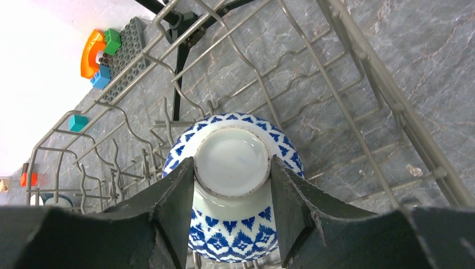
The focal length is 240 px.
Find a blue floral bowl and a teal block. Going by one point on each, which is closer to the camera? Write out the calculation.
Blue floral bowl: at (233, 141), depth ≈ 15.2 cm
Teal block: at (78, 120), depth ≈ 48.0 cm
Compare the depths: 15.2 < 48.0
Closer: blue floral bowl
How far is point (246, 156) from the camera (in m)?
0.147
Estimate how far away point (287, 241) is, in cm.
9.4
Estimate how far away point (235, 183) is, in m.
0.140
